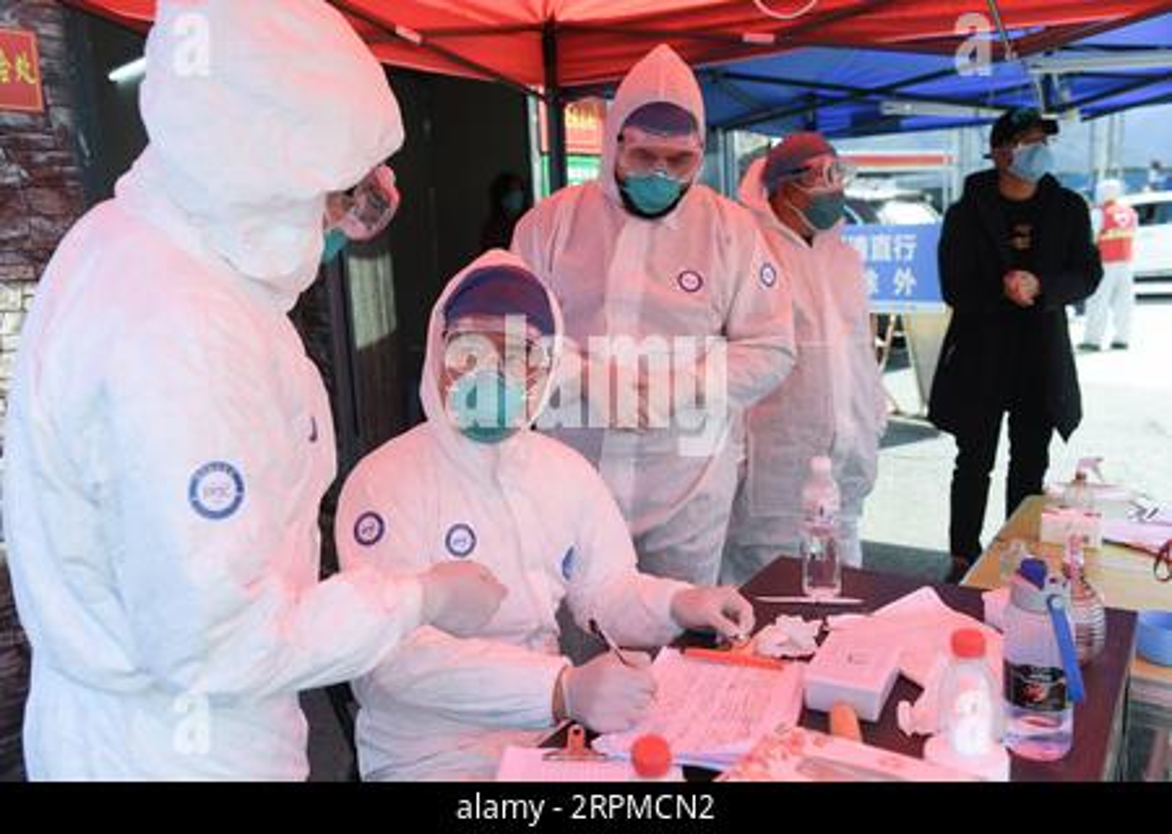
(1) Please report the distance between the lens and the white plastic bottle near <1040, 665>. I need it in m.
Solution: ~1.769 m
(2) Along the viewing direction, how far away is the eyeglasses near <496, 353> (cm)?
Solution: ~208.0 cm
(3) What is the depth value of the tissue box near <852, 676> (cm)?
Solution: ~182.5 cm
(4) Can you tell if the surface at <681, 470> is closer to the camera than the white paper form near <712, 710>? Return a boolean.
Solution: false
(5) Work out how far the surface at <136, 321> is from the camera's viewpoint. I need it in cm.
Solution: ~145.5 cm
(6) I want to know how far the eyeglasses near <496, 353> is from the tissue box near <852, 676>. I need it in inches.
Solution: ~26.8 in
